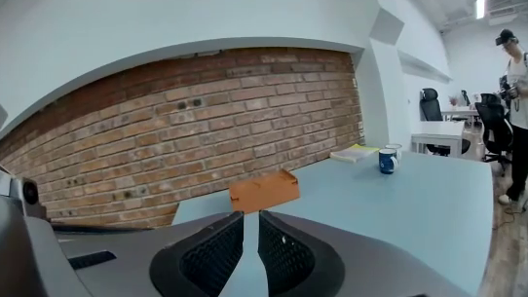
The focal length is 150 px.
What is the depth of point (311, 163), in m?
0.81
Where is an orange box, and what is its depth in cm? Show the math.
Position in the image: (261, 193)
Edges: (231, 201), (297, 182)
Size in the image = sqrt((297 - 231)^2 + (201 - 182)^2) = 69 px
Real size ≈ 23.5 cm
Depth = focal length * real size / size in the image = 150 * 23.5 / 69 = 51.1 cm
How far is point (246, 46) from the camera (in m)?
0.63
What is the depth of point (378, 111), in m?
0.76
